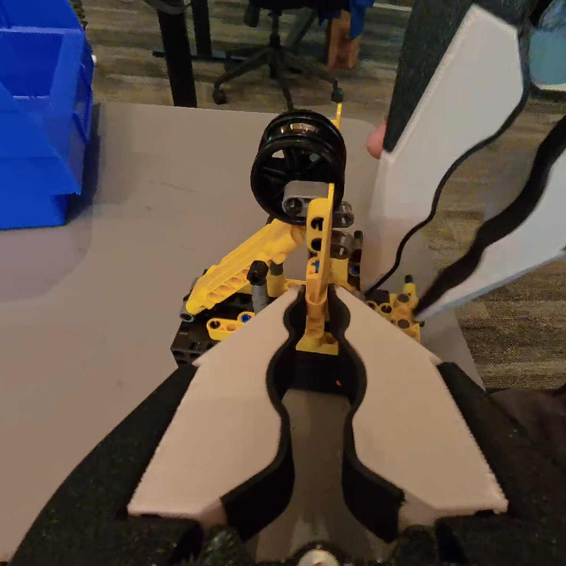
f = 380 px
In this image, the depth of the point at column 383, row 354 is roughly 9.5 cm.
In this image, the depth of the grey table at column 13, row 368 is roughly 20.3 cm.
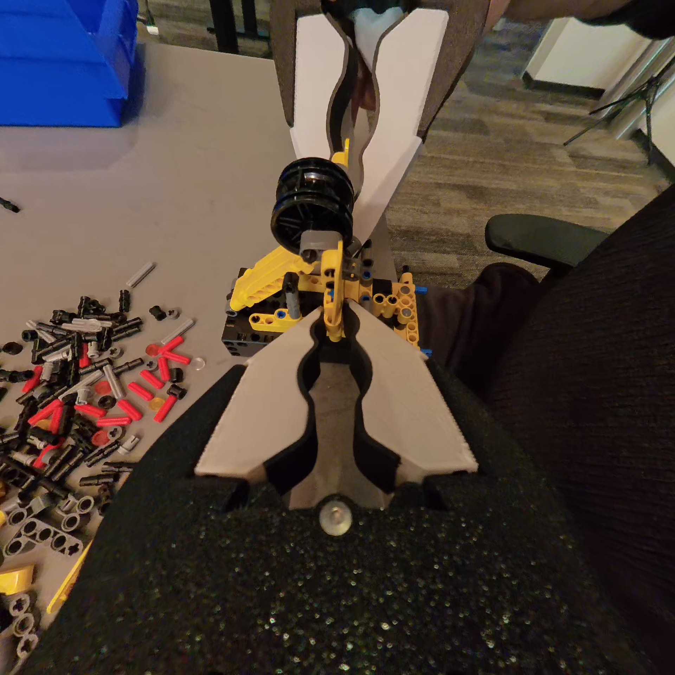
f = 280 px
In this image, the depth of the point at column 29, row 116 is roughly 25.1 cm.
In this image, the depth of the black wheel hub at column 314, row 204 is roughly 10.8 cm.
